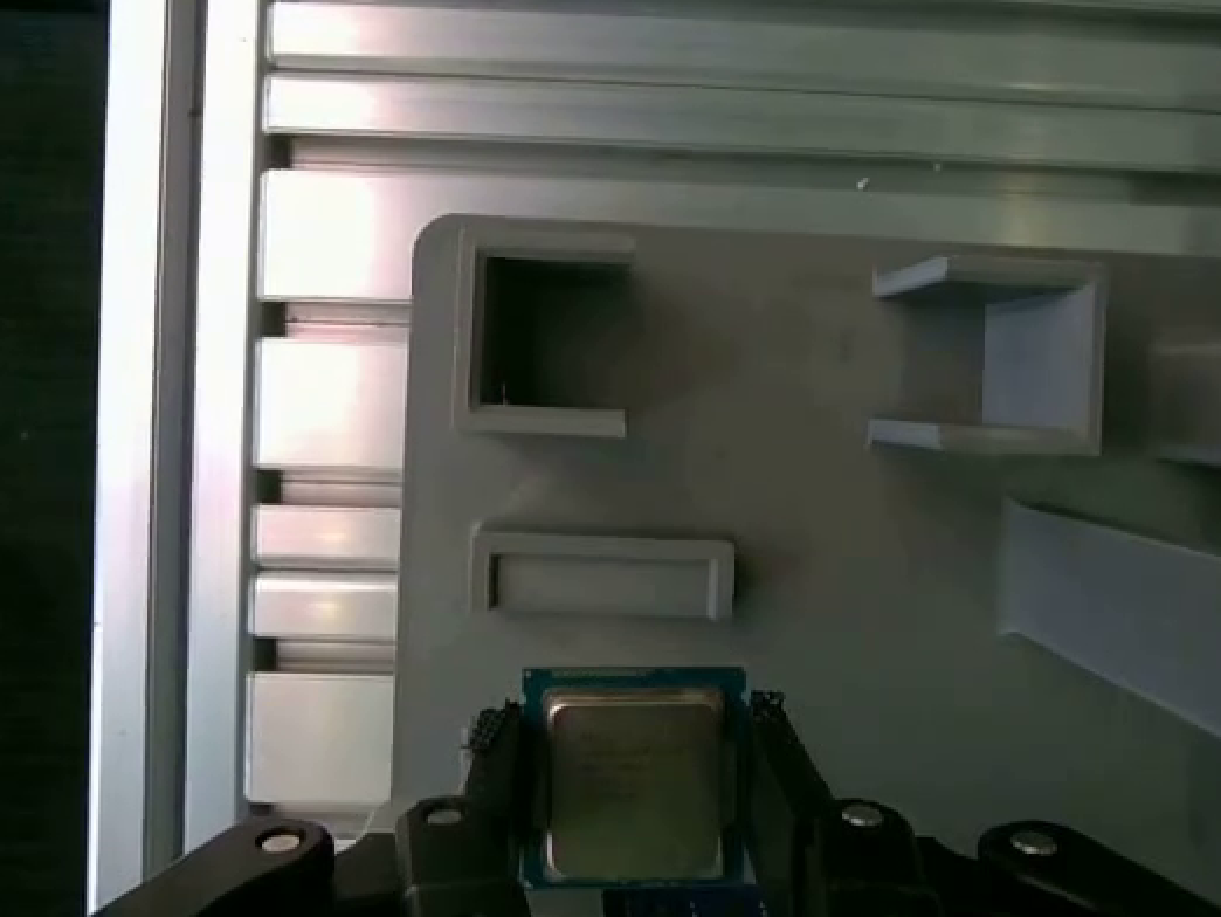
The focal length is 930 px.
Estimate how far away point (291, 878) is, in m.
0.10
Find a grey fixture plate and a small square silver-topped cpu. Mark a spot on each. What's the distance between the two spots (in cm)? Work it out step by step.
Grey fixture plate: at (749, 352), depth ~ 21.5 cm
Small square silver-topped cpu: at (635, 754), depth ~ 14.4 cm
Gap across the image ~ 7.2 cm
Depth gap = 21.5 - 14.4 = 7.1 cm
Straight-line distance = sqrt(gap across the image**2 + depth gap**2) = sqrt(7.2**2 + 7.1**2) = 10.1 cm
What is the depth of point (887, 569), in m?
0.22
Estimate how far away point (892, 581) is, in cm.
21.7
